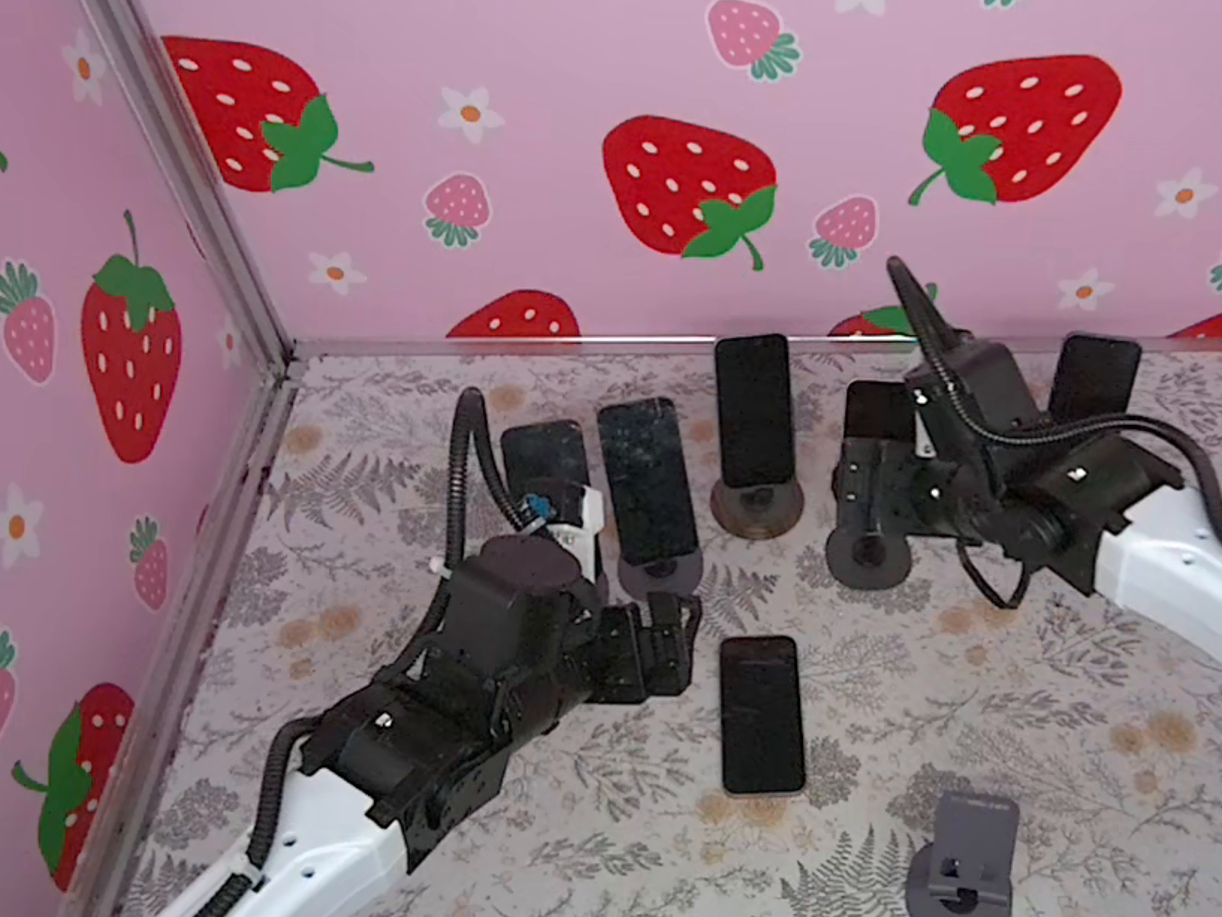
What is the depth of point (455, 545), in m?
0.578
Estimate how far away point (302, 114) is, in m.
1.043
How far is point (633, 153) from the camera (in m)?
1.078
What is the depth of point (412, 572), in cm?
104.3
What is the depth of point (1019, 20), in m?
0.979
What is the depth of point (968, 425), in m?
0.646
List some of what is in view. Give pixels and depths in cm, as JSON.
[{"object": "pink-edged black phone", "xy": [763, 727], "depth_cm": 93.6}, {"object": "tall black phone on wood", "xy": [756, 424], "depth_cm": 100.8}]
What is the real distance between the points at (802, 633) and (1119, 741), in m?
0.288
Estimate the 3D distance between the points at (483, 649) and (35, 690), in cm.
49.8
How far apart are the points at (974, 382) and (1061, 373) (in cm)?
40.9
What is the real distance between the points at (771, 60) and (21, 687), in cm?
81.5
